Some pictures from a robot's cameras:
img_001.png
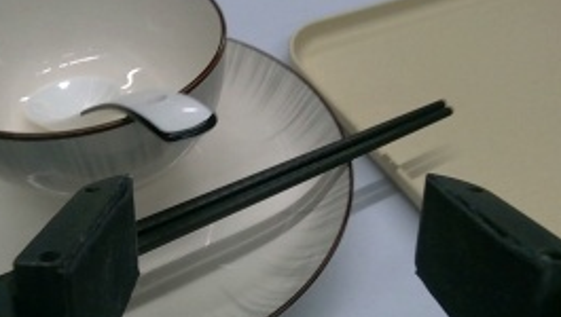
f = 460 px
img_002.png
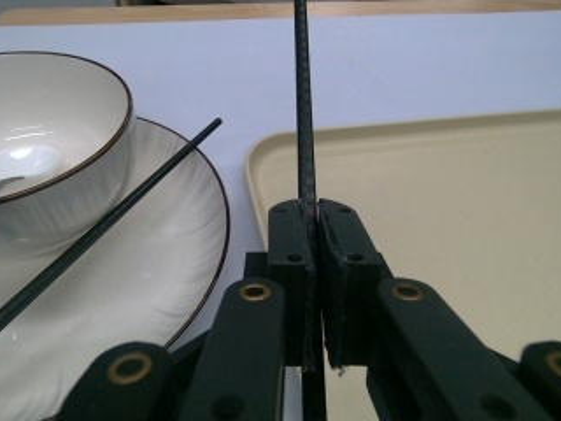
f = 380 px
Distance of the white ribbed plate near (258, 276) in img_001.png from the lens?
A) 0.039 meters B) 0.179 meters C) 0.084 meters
B
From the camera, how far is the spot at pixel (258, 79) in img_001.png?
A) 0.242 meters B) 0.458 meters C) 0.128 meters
A
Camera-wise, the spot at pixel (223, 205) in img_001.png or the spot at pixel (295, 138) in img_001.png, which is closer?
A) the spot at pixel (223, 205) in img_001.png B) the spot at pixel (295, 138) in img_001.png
A
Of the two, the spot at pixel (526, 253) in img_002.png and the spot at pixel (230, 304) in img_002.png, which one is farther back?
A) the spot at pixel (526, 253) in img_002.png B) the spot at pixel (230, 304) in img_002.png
A
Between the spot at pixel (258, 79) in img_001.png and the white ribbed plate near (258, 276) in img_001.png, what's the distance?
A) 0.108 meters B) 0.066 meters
A
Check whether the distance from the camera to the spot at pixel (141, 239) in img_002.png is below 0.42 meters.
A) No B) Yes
B
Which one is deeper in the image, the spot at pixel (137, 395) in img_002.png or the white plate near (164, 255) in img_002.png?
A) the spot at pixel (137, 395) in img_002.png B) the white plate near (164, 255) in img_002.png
B
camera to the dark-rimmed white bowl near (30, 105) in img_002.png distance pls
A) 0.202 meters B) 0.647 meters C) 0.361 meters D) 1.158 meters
A
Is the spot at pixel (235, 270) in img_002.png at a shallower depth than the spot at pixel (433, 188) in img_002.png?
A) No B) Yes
B
